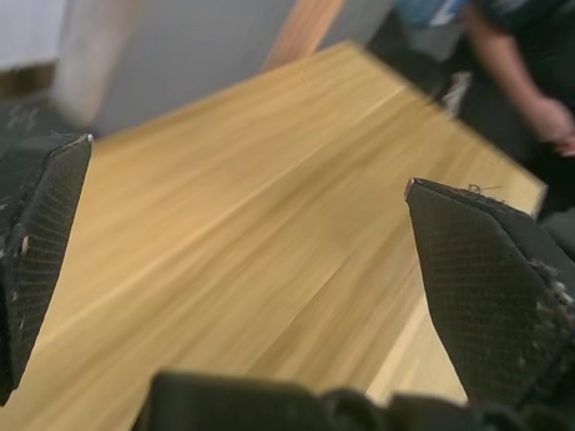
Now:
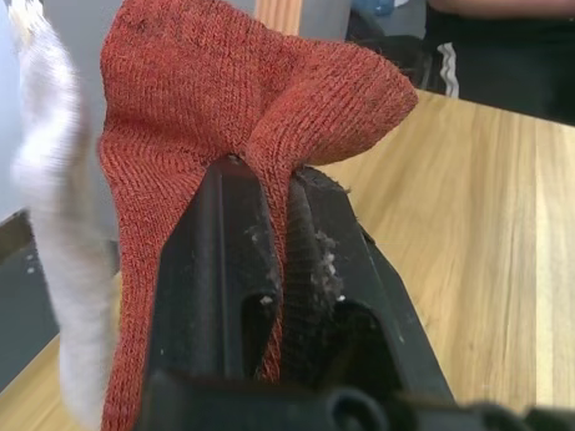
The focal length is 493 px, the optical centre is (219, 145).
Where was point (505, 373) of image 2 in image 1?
[387, 313]
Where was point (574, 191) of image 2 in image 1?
hidden
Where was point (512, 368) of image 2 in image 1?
[393, 312]
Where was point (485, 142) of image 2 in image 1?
[452, 157]
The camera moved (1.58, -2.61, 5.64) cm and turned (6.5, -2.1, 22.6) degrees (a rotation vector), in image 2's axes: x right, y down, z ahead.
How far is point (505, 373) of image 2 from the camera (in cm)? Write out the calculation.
Match in image 1: (387, 313)
Lens distortion: too large to triangulate
Estimated depth ≈ 25.7 cm
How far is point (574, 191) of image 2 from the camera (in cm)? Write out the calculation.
Match in image 1: hidden, so can't triangulate
Estimated depth ≈ 36.6 cm
